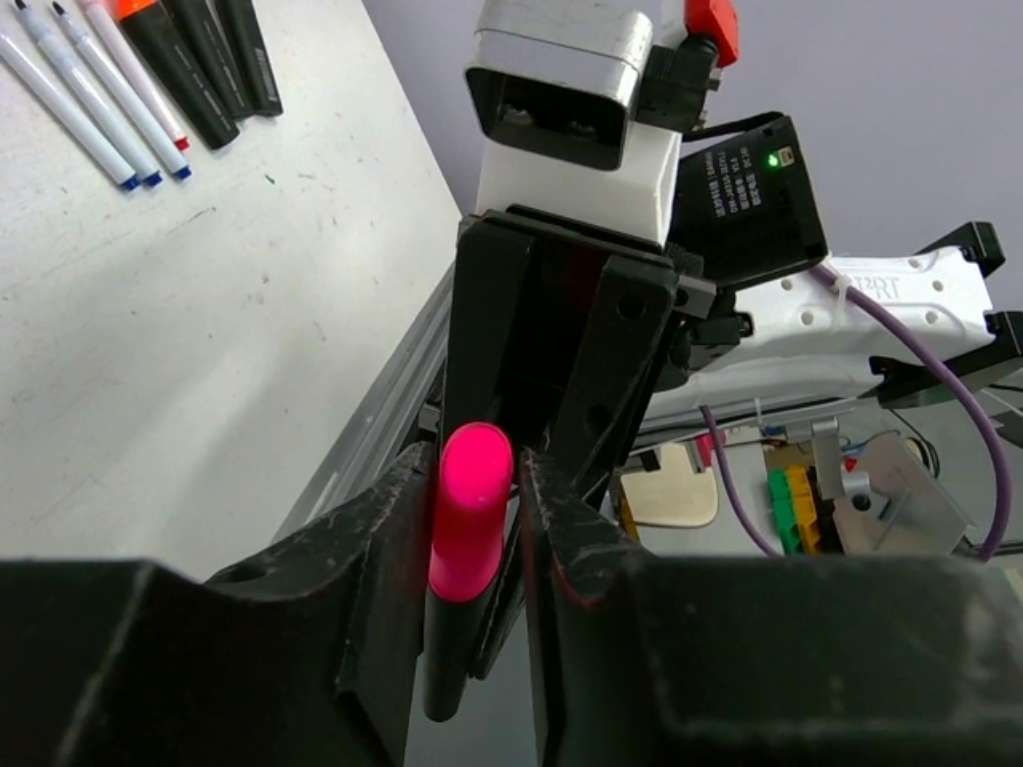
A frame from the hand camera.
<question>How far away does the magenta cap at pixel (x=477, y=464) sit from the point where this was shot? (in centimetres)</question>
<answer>13.0 cm, roughly.</answer>
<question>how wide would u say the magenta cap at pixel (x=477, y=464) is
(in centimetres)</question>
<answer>Close to 1.5 cm.</answer>
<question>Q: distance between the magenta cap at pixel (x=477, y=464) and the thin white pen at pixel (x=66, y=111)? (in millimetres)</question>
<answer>They're about 276 mm apart.</answer>
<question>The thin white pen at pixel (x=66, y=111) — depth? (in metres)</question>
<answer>About 0.276 m from the camera.</answer>
